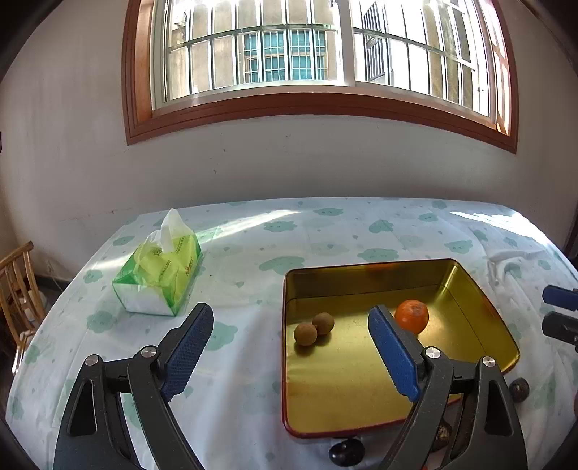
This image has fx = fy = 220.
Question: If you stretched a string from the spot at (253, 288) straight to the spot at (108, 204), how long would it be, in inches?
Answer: 33

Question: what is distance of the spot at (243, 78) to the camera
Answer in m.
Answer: 0.66

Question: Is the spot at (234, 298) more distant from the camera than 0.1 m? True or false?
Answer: true

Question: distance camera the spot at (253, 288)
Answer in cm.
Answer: 30

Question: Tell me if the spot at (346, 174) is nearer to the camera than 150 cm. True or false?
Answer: true

